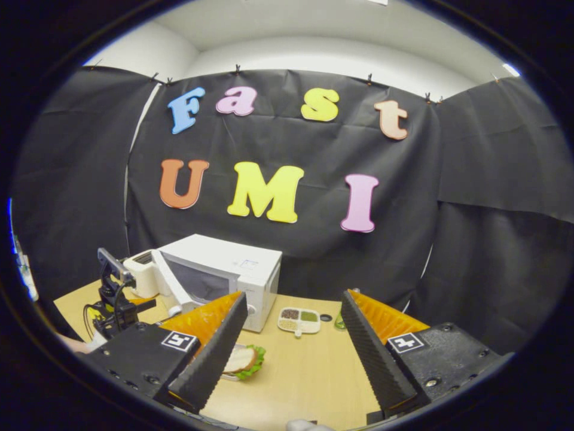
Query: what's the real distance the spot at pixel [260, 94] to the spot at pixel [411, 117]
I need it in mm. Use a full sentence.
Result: The spot at pixel [260, 94] and the spot at pixel [411, 117] sit about 884 mm from each other.
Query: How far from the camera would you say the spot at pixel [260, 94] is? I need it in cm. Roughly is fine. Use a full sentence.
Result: Relative to the camera, the spot at pixel [260, 94] sits at a depth of 89 cm.
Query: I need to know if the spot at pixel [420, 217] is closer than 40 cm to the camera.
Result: No.
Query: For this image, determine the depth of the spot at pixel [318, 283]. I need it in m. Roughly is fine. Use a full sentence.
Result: The spot at pixel [318, 283] lies at roughly 0.94 m from the camera.
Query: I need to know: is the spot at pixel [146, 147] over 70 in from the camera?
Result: No.
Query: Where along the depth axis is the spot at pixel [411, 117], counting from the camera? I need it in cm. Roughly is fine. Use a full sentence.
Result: The spot at pixel [411, 117] appears at a camera distance of 79 cm.
